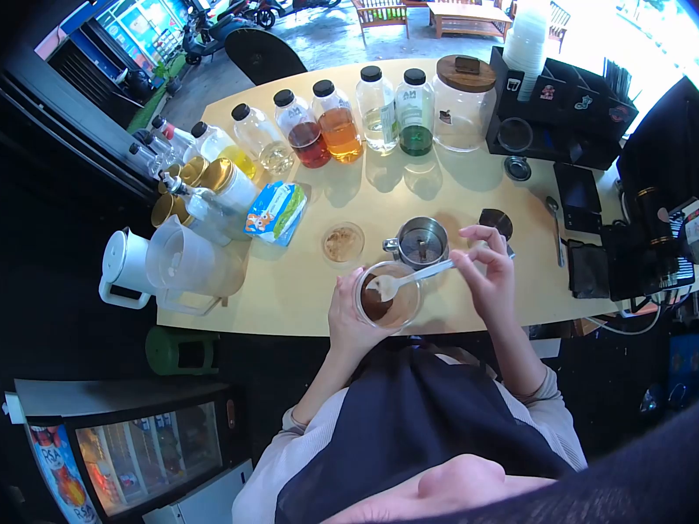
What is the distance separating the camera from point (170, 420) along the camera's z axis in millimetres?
974

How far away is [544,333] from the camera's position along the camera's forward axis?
986 millimetres

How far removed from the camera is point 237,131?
52.1 cm

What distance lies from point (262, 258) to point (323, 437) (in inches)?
18.39

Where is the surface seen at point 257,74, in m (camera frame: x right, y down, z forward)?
(-0.442, -0.880, 0.979)

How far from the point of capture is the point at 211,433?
47.64 inches

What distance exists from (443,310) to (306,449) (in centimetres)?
37.6

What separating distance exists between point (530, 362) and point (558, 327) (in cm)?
102.5

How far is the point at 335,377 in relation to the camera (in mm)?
398

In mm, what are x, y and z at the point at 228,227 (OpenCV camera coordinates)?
(-299, -86, 612)

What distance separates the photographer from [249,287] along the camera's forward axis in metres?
0.615

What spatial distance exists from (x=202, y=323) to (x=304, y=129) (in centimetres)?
55.0

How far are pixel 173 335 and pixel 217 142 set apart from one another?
1.276 m

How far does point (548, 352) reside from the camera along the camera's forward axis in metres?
0.933

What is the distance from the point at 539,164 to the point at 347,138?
49.1 centimetres

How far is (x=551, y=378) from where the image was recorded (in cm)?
30.6

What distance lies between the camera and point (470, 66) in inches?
15.36

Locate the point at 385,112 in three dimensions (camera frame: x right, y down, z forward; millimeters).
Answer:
(70, -308, 487)
